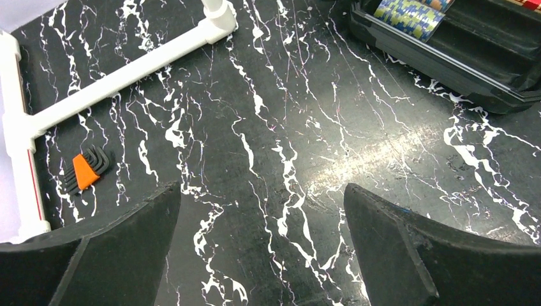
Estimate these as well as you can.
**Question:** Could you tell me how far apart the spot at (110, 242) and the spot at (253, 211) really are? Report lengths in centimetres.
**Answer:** 26 cm.

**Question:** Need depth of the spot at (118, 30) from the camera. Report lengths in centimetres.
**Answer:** 45 cm.

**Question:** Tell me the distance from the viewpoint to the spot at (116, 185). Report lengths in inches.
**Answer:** 15 in.

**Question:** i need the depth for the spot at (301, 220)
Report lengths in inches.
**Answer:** 13 in.

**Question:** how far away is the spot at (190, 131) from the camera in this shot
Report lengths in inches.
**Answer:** 15 in.

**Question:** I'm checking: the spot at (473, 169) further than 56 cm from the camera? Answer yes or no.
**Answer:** No.

